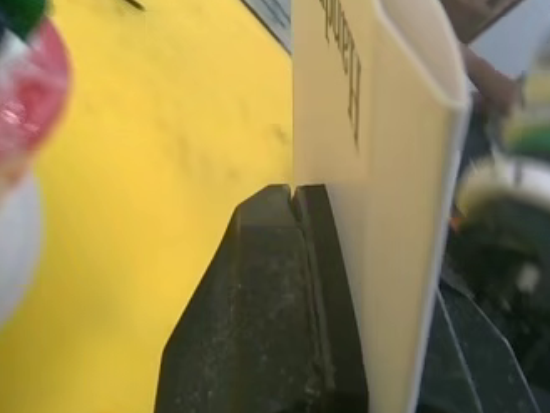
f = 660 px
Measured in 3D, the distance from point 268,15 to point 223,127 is 0.19 m.
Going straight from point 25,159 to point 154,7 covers 0.23 m.
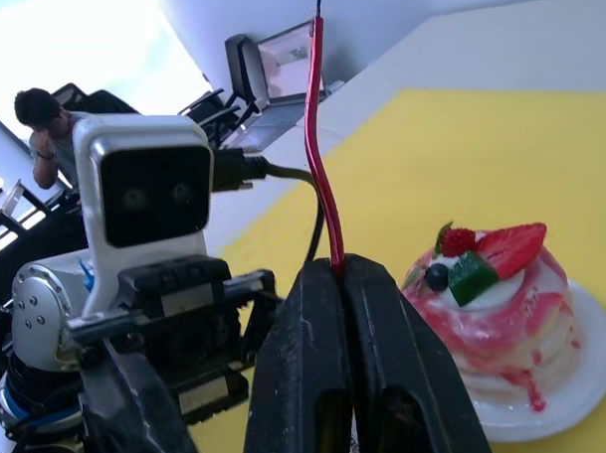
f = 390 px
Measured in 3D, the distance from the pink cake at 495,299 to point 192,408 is 0.15 m.
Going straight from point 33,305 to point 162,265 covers 0.13 m.
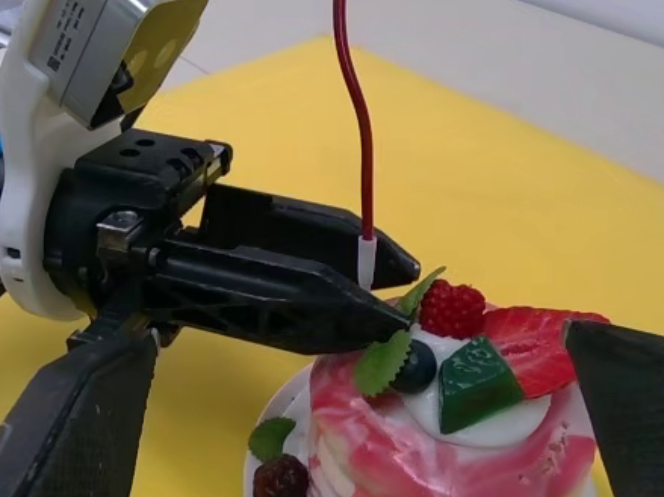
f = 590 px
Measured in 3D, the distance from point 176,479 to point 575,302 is 0.21 m.
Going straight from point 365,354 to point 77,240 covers 0.09 m.
